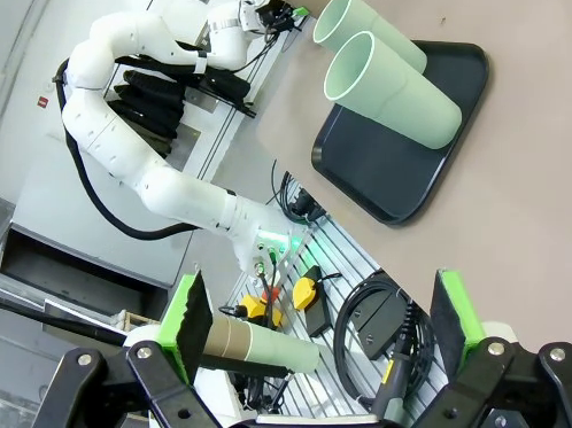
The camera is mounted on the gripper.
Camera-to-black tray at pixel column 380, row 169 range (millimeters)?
598
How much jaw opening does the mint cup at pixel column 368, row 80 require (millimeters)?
71
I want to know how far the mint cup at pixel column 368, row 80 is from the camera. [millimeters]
417
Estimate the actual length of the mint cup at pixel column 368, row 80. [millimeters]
171
